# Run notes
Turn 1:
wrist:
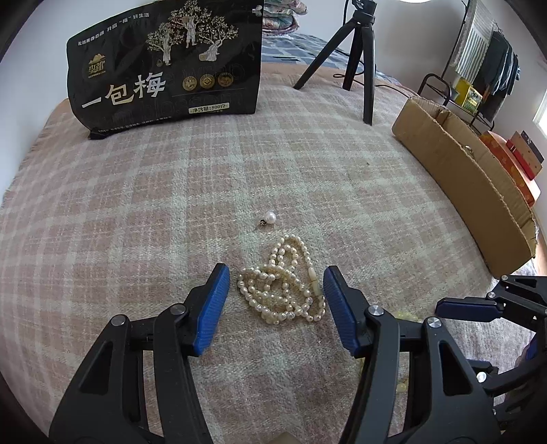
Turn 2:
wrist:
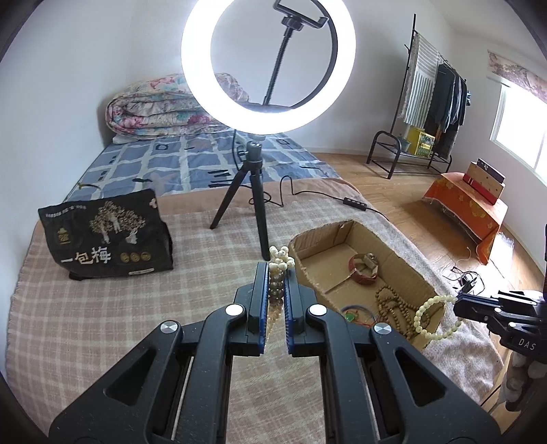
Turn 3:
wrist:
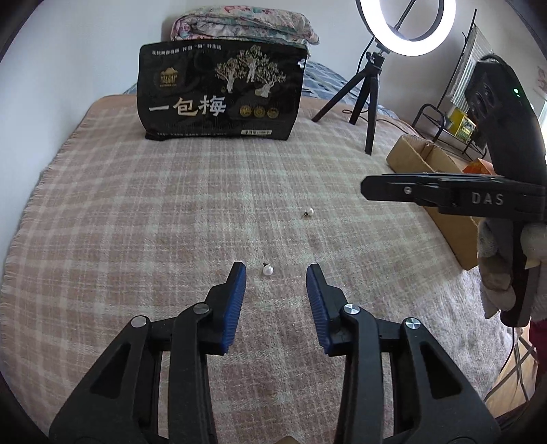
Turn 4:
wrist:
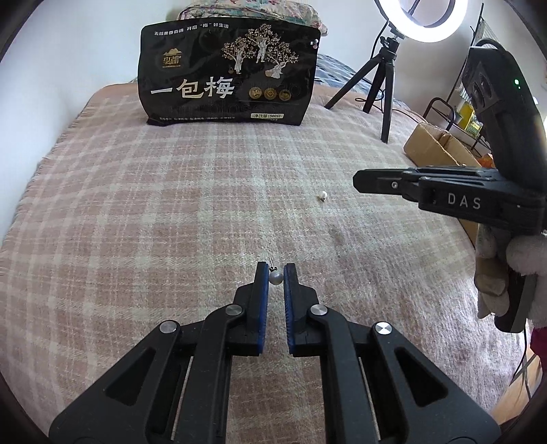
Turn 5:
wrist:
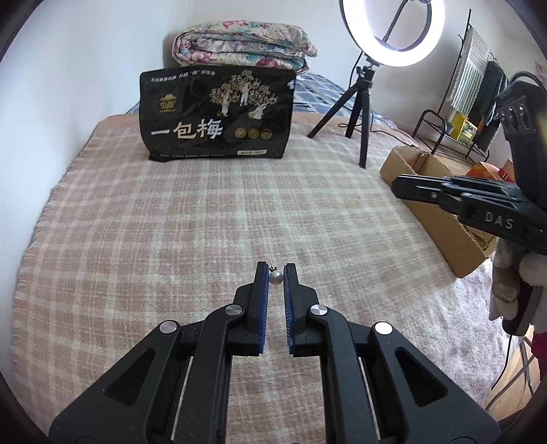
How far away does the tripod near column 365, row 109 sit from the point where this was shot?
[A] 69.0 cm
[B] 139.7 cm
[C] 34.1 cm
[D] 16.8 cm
C
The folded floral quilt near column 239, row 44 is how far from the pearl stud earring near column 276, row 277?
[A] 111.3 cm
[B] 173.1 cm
A
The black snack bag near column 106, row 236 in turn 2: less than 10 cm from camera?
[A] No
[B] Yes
A
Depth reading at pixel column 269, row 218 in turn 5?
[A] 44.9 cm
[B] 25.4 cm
B
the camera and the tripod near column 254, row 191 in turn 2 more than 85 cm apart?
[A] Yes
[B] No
B
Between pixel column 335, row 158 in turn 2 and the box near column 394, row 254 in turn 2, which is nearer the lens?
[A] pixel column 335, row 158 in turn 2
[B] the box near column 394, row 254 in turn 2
B
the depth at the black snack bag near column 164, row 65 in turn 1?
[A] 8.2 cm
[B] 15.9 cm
B
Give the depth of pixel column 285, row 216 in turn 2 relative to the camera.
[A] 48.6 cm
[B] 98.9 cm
A
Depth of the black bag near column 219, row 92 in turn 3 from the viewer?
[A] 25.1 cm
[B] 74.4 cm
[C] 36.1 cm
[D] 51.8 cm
A
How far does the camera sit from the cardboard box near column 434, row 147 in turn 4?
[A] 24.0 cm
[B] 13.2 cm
A
